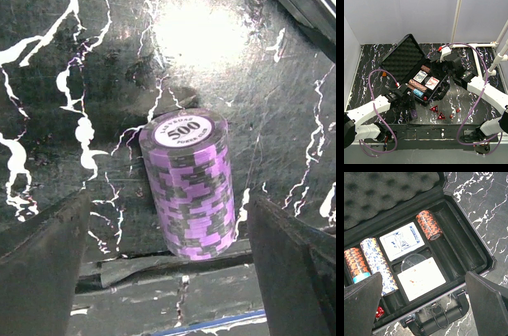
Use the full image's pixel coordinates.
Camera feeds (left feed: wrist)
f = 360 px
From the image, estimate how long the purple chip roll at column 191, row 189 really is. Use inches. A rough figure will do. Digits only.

3

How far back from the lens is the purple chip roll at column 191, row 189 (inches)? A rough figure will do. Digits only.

6

